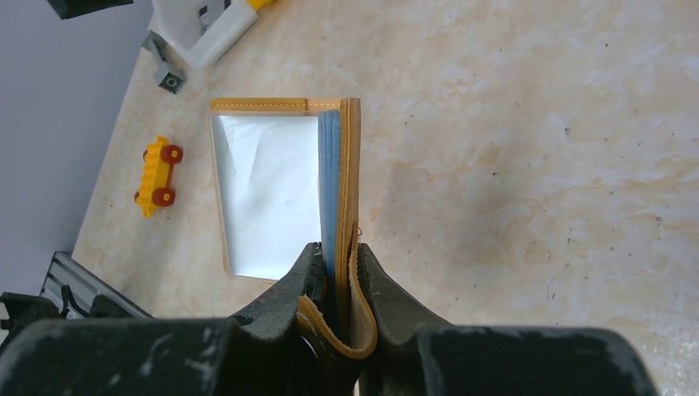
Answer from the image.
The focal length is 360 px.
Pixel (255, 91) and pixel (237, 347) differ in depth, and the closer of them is pixel (237, 347).
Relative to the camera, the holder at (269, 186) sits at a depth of 18 centimetres.
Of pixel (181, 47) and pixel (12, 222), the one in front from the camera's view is pixel (181, 47).
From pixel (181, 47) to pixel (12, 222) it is 46 centimetres.
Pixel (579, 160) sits 26 centimetres from the camera.
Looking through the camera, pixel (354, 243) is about 11 centimetres away.
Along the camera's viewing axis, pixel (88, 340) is 3 centimetres out.
